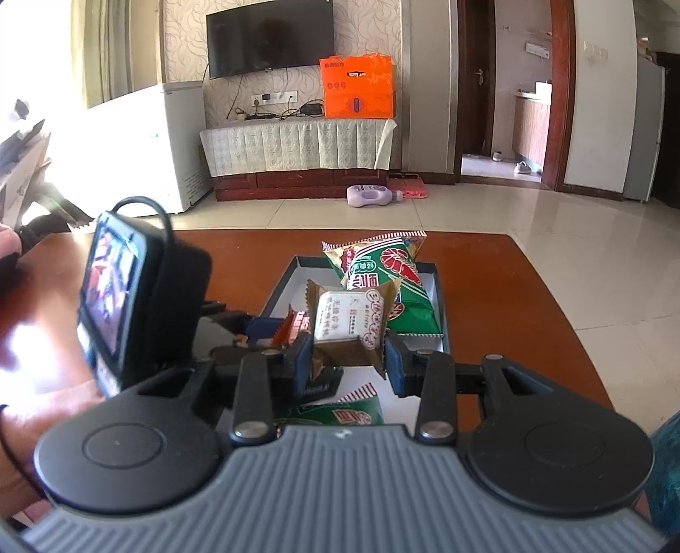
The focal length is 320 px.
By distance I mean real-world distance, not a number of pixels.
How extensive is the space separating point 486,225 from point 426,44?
1.312 m

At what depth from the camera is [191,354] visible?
0.436 ft

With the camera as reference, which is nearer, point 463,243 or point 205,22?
point 463,243

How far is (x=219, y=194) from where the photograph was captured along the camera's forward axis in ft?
6.637

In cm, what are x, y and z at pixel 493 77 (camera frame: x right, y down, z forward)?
(163.2, -207.5, 277.7)

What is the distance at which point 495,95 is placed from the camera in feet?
9.543

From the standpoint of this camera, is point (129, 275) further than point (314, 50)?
No

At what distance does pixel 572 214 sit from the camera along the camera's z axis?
5.870 ft

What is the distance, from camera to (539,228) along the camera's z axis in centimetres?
159.4

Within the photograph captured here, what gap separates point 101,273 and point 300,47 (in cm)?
223.0

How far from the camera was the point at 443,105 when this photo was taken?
1.943m

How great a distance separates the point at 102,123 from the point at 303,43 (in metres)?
1.497

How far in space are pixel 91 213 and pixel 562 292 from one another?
305.8cm

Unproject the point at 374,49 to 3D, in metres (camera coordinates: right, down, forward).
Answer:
(0.194, -1.492, 1.817)

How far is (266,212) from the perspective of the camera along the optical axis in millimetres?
1840

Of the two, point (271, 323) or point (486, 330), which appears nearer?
point (271, 323)

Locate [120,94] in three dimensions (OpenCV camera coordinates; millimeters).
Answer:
(-1923, -1433, 1856)

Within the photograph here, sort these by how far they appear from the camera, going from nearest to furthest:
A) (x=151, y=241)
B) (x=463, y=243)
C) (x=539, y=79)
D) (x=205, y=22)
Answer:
(x=151, y=241), (x=463, y=243), (x=205, y=22), (x=539, y=79)

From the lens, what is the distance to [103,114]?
145.2 cm

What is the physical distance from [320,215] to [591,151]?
93.77 inches

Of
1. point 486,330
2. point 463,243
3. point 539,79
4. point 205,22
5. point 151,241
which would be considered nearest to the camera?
point 151,241

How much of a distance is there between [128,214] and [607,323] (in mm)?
2842

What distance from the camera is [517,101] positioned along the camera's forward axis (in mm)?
2845
